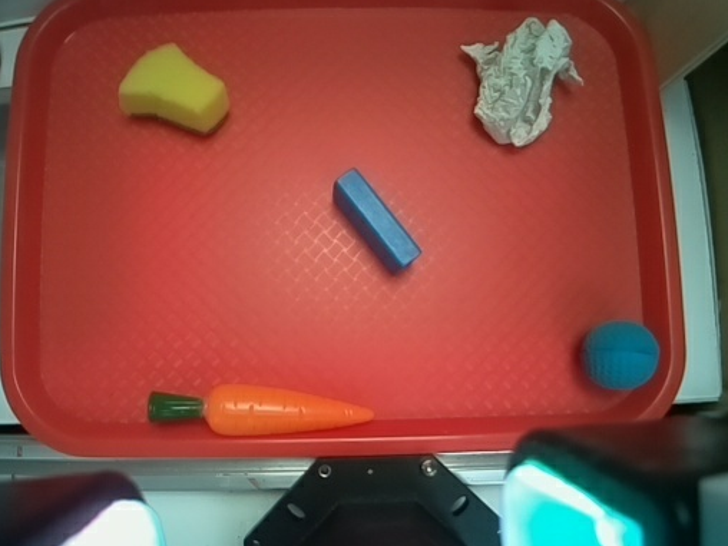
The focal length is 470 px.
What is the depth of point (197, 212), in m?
0.300
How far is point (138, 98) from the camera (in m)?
0.290
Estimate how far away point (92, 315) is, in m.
0.295
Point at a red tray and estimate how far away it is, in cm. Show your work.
Location: (331, 427)
Edges: (6, 219), (672, 219)
Span in the image = 672 − 6 = 666 px
Real span ≈ 42.1 cm
Depth = focal length × real span / span in the image = 470 × 42.1 / 666 = 29.7 cm
